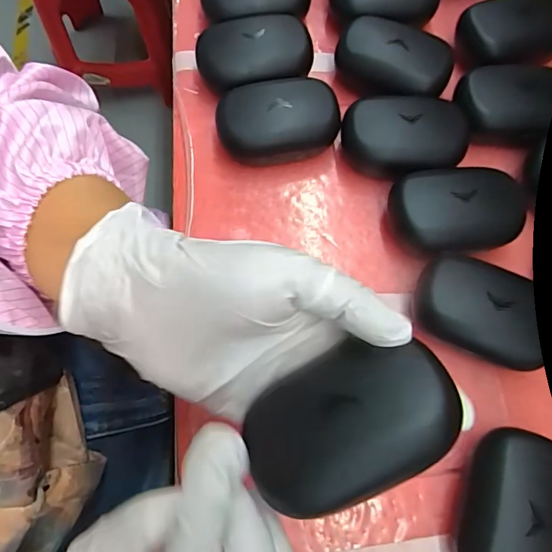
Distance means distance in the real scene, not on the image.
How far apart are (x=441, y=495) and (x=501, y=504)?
37 mm

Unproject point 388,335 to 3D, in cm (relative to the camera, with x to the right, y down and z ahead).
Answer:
(4.4, 2.3, 17.1)

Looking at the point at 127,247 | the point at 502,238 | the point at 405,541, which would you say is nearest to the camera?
the point at 127,247

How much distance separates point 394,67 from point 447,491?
0.926 ft

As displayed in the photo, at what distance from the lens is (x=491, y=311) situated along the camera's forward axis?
25.1 cm

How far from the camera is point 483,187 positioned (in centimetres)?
27.9

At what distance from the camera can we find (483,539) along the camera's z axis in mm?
218

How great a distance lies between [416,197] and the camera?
0.916 ft

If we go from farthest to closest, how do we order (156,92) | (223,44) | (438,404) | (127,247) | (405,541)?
(156,92)
(223,44)
(405,541)
(127,247)
(438,404)

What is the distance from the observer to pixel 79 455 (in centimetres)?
26.3

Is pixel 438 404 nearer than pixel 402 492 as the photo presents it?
Yes

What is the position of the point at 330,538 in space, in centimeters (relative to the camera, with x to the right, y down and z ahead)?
(3.1, 14.7, 24.3)

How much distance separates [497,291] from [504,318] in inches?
0.63

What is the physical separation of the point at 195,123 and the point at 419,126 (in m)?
0.164

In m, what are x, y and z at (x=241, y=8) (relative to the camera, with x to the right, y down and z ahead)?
(-0.027, -0.206, 0.335)

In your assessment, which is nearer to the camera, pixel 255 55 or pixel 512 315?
pixel 512 315

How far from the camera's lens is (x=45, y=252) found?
0.207m

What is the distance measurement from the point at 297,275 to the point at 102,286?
0.080m

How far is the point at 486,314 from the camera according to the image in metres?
0.251

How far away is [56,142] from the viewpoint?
0.706 feet

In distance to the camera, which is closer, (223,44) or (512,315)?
(512,315)

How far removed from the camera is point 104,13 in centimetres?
139.9

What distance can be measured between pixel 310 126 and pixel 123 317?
0.193 meters
